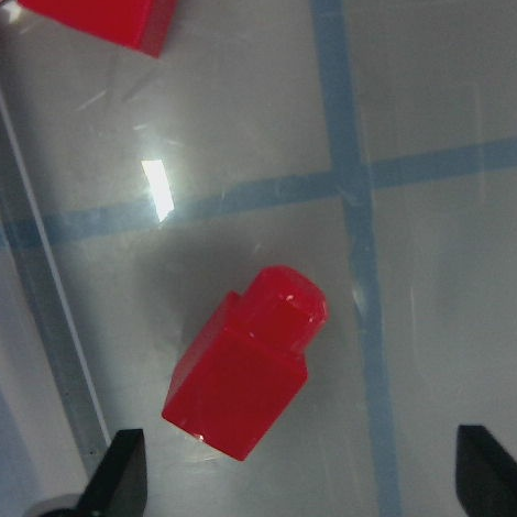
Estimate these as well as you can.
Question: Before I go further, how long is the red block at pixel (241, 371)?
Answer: 6.0 cm

